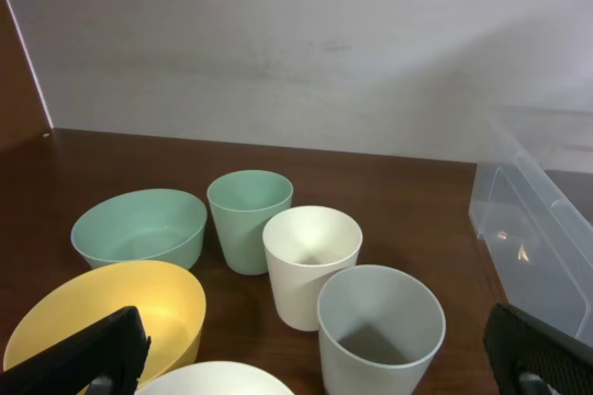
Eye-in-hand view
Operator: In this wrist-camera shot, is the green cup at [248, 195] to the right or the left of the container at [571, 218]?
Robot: left
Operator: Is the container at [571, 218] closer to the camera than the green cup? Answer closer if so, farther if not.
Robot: closer
